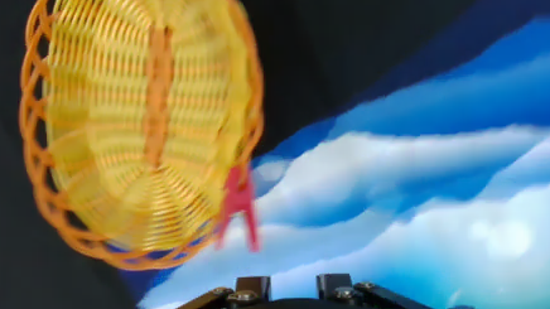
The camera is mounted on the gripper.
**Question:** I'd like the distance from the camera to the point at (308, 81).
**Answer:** approximately 368 mm

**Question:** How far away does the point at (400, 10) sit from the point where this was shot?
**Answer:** approximately 341 mm

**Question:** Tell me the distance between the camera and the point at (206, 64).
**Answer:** approximately 365 mm

